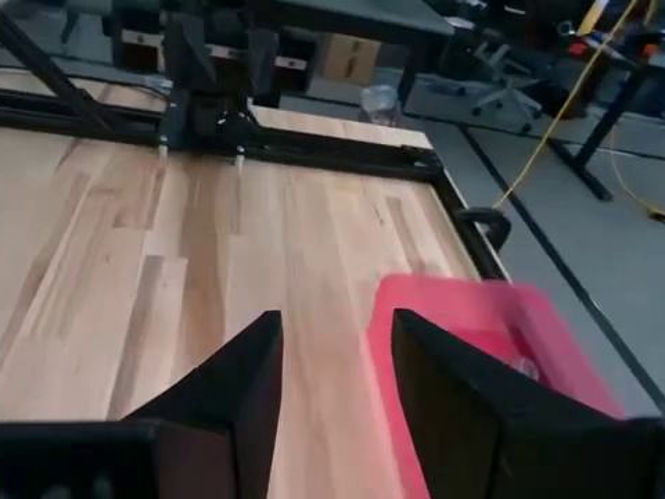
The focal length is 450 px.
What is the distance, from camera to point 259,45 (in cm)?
42.9

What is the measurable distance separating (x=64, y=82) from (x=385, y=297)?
19.45 inches

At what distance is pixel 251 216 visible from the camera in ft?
1.855

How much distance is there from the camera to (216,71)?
16.51 inches

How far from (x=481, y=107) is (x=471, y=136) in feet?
1.531

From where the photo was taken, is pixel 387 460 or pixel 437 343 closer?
pixel 437 343

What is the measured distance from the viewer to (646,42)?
2458 mm

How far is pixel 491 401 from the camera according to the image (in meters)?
0.065

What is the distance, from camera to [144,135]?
0.619 m

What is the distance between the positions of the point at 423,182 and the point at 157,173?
1.346ft

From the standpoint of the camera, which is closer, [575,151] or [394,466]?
[394,466]

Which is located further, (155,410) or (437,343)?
(437,343)

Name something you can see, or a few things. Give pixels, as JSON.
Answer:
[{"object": "tray", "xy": [486, 348]}]

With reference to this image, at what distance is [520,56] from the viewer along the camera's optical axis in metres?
3.490

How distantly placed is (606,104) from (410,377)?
178.81 inches

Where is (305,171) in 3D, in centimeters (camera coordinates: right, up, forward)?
(-4.2, 11.7, 67.8)

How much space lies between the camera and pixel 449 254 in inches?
24.07

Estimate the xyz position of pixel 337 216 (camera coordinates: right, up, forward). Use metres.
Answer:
(0.005, 0.044, 0.612)
